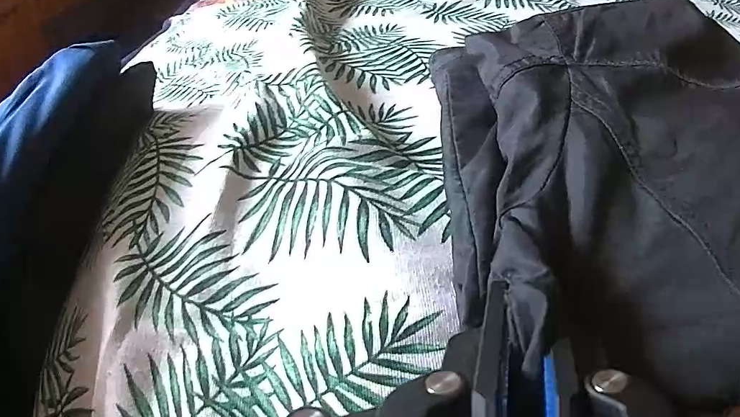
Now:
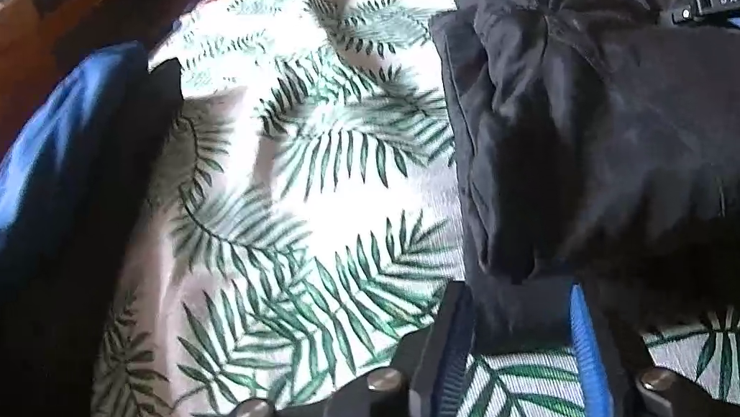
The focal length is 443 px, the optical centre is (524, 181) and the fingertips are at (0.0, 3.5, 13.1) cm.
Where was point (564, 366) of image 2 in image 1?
out of view
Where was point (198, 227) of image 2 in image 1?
[149, 271]
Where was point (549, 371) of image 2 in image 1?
out of view
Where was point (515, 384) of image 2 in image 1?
out of view
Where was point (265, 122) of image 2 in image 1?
[235, 154]
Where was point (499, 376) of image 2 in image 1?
out of view
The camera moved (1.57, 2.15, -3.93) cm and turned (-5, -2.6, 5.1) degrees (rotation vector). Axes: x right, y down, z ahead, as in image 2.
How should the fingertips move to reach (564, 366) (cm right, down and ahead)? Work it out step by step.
Same point in image 1: out of view, so can't triangulate
Depth by eye ≈ 16.5 cm
Right of the camera ≈ 1.6 cm
Down from the camera ≈ 7.4 cm
Offset = (right, down, depth) - fingertips = (1.6, 7.4, 16.5) - (0.0, 3.5, 13.1) = (1.6, 3.9, 3.4) cm
Between the fingers? no
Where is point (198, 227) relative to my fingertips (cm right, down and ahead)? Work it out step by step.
Same point in image 1: (149, 271)
Lens distortion: too large to triangulate
Depth by eye ≈ 22.0 cm
Right of the camera ≈ -20.3 cm
Down from the camera ≈ 2.9 cm
Offset = (right, down, depth) - fingertips = (-20.3, 2.9, 22.0) - (0.0, 3.5, 13.1) = (-20.3, -0.6, 8.9) cm
Between the fingers? no
